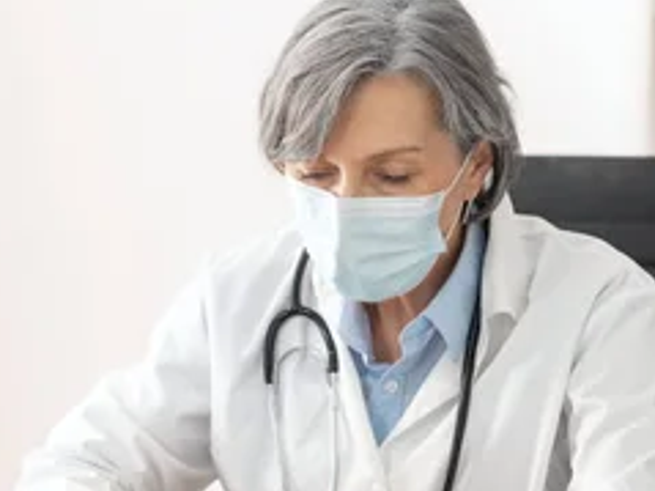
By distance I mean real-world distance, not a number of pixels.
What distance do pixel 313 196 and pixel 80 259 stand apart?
5.62 feet

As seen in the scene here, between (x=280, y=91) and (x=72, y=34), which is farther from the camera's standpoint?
(x=72, y=34)

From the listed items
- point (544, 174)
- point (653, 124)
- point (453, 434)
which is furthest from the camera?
point (653, 124)

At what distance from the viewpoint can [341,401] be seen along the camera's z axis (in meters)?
2.02

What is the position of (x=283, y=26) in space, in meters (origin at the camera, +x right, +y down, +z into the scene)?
(-0.07, -0.37, 3.54)

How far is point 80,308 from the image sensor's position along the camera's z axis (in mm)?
3679

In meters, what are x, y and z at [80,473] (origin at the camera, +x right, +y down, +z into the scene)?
(-0.24, 0.22, 2.03)

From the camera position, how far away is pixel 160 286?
12.0ft

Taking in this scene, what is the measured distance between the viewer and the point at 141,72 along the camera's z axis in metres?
3.60

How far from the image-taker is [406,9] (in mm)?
2011

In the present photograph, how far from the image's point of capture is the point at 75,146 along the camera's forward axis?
3634mm

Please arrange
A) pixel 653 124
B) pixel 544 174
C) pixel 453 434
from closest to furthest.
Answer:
1. pixel 453 434
2. pixel 544 174
3. pixel 653 124

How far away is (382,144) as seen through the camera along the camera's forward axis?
199cm

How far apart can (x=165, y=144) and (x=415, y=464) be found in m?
1.70

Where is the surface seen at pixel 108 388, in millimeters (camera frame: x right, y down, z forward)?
(-228, 148, 2154)

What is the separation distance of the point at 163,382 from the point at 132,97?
5.05ft

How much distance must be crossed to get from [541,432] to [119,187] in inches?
70.1

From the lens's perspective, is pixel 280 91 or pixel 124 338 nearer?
pixel 280 91

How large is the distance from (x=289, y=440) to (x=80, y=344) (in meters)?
1.71

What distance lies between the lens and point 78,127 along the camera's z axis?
143 inches

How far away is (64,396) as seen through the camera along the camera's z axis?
146 inches

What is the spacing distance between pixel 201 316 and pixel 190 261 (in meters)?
1.49
